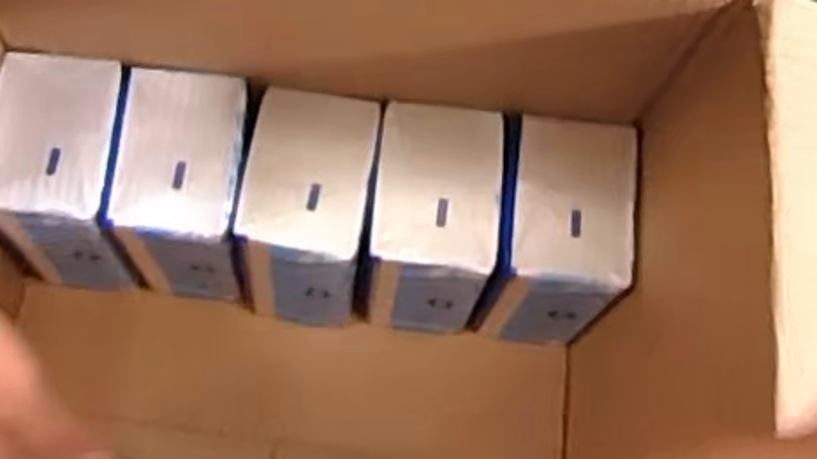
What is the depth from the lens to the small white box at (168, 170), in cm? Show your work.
Opposite edges: (180, 70), (171, 294)
Actual size parallel to the image plane ≈ 12.9 cm
Size in pixels = √((180 - 171)² + (294 - 70)²) = 224 px
Focal length ≈ 1070 px
Depth = focal length · actual size / size in pixels = 1070 · 12.9 / 224 = 61.6 cm
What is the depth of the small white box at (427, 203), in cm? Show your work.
Opposite edges: (443, 105), (425, 332)
Actual size parallel to the image plane ≈ 12.7 cm
Size in pixels = √((443 - 425)² + (332 - 105)²) = 228 px
Depth = focal length · actual size / size in pixels = 1070 · 12.7 / 228 = 59.6 cm
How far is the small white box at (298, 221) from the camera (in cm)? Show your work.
Opposite edges: (317, 92), (284, 320)
Actual size parallel to the image plane ≈ 13.1 cm
Size in pixels = √((317 - 284)² + (320 - 92)²) = 230 px
Depth = focal length · actual size / size in pixels = 1070 · 13.1 / 230 = 60.9 cm
